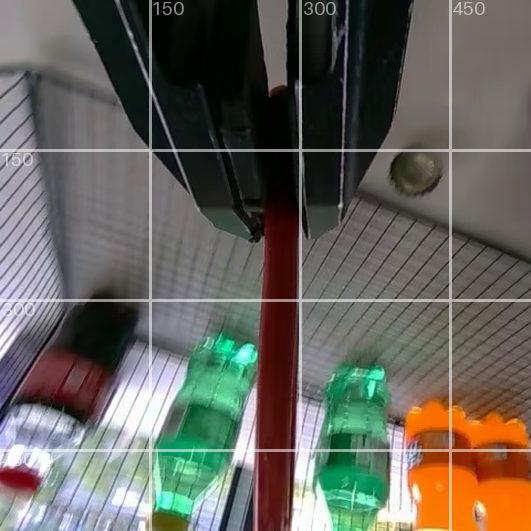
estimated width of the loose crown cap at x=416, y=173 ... 3 centimetres
